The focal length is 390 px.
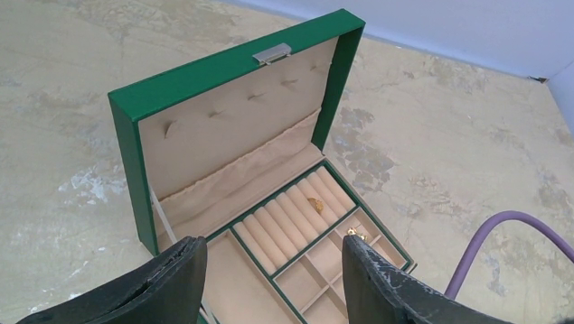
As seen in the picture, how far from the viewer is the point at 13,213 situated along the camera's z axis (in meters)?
0.377

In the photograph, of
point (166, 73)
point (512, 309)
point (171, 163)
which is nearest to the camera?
point (166, 73)

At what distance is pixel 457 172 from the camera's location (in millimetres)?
626

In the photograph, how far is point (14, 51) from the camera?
464 millimetres

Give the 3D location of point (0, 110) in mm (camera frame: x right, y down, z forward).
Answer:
(-310, -55, 424)

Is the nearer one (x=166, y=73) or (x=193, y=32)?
(x=166, y=73)

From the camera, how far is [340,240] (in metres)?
0.425

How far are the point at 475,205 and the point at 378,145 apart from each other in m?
0.183

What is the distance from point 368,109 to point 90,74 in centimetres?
40.0

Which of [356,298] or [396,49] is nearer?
[356,298]

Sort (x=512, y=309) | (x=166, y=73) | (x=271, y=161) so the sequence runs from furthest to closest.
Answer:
(x=512, y=309), (x=271, y=161), (x=166, y=73)

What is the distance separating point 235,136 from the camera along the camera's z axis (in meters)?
0.343

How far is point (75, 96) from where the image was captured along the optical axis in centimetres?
46.3

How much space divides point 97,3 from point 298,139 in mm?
354

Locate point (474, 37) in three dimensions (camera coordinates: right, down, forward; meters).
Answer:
(0.379, -0.252, 0.785)

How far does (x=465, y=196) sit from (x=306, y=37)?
42.5cm

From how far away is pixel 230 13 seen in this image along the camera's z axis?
2.065ft

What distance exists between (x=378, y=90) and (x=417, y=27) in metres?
0.195

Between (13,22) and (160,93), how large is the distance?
1.247 ft

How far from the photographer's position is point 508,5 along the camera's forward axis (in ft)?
2.381

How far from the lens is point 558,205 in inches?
26.55

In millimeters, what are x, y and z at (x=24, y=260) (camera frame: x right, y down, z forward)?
(-246, 92, 361)

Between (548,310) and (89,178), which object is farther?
(548,310)
